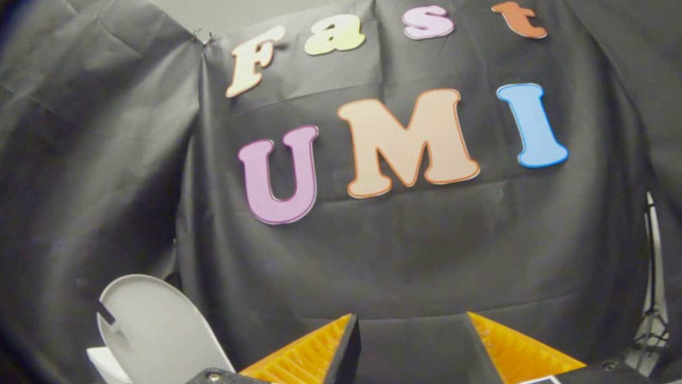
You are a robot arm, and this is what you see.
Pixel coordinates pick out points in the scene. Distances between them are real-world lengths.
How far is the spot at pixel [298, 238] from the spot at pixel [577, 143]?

82.6cm

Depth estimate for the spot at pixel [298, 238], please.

77.0cm

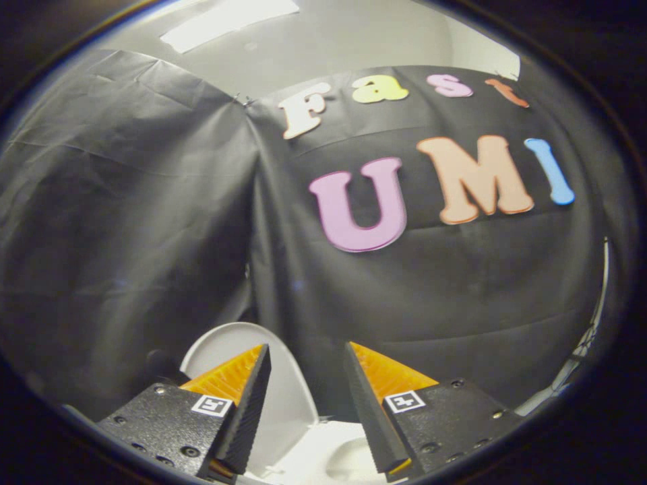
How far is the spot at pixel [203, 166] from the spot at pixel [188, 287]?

49.3cm

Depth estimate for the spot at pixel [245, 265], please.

63.0cm

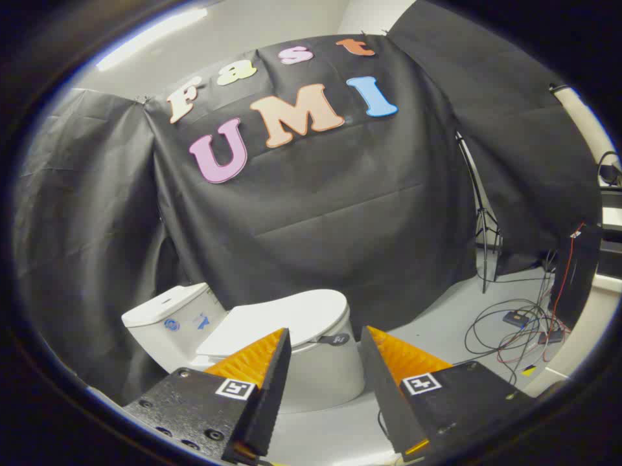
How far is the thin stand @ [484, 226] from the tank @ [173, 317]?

98.9cm

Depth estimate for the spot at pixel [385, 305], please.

77.9cm

